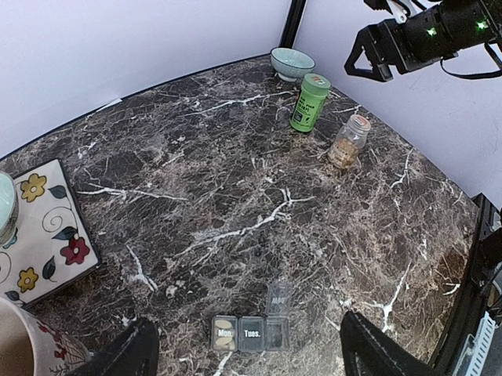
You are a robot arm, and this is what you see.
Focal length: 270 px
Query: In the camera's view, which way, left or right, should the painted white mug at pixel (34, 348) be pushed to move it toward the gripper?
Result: right
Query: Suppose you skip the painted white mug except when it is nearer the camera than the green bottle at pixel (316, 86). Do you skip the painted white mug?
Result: no
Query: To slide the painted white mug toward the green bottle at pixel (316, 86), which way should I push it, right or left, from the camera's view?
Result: right
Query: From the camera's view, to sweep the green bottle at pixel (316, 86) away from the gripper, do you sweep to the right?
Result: yes
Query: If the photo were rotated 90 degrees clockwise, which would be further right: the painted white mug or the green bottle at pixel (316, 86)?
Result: the green bottle
